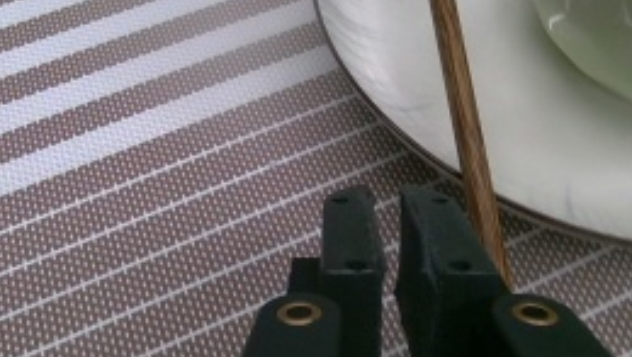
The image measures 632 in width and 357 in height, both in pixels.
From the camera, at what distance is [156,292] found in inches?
5.67

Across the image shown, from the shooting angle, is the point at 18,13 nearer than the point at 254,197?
No

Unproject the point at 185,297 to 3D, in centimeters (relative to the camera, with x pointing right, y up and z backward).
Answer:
(-3.5, -3.2, -14.3)

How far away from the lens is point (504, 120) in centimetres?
15.5

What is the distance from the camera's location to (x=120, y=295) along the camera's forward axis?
5.67 inches

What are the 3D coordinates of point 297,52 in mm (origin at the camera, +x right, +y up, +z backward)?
(-6, 42, -180)

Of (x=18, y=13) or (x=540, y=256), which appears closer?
(x=540, y=256)

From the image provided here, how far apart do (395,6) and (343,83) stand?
1.20 inches

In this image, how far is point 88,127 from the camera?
0.559 feet

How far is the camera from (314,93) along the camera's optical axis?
0.564 ft

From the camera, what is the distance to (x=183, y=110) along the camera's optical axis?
172 mm

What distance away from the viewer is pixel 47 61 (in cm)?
18.4

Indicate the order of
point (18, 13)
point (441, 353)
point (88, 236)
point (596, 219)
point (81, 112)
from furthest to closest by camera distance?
point (18, 13)
point (81, 112)
point (88, 236)
point (596, 219)
point (441, 353)

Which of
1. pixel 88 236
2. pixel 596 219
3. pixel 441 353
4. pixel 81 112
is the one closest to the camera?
pixel 441 353

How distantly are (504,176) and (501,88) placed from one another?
3.3 centimetres

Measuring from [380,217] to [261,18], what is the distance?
0.284 ft

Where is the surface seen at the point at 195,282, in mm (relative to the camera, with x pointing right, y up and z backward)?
(-33, -29, -145)

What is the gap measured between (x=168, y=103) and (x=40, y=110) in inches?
1.66

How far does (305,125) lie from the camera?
6.55 inches

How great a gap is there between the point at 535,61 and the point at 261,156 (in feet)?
0.30

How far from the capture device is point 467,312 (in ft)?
0.24

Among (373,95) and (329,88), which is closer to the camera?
(373,95)

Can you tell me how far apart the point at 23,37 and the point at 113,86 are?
4.2cm
